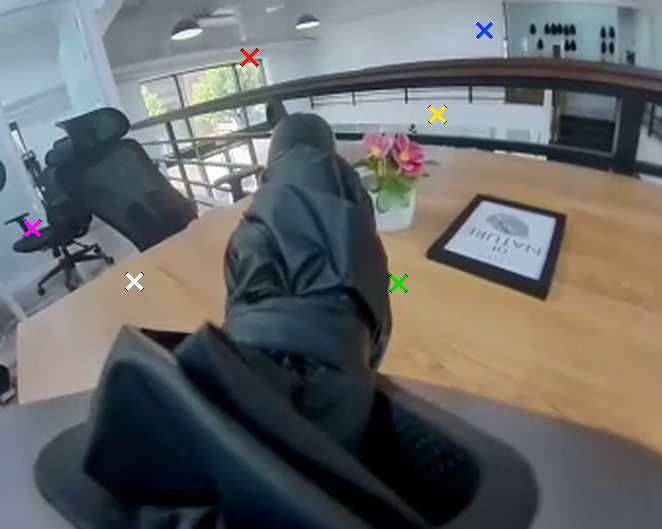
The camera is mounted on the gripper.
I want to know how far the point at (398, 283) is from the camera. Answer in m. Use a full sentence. By my estimate, the point at (398, 283) is 0.36 m from the camera.
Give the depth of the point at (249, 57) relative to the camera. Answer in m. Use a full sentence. From the lens, the point at (249, 57) is about 4.83 m away.
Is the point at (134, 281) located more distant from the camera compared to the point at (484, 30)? no
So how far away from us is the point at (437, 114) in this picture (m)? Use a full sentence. The estimated depth of the point at (437, 114) from the camera is 5.42 m.
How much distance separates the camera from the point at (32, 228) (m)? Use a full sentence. Measured from the camera, the point at (32, 228) is 1.79 m away.
